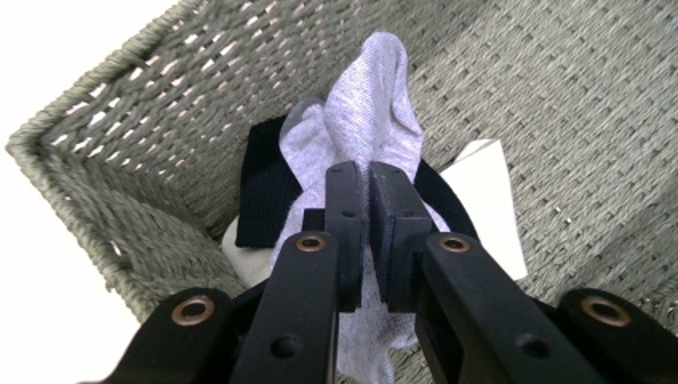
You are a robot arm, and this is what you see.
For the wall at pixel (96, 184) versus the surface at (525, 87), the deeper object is the surface at (525, 87).
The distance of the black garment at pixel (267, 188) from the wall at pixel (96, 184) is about 9 cm.
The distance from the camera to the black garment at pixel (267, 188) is 21 cm.
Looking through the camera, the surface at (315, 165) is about 20 cm away.
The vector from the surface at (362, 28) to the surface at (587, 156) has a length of 17 cm.
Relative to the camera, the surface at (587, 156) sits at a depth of 23 cm.
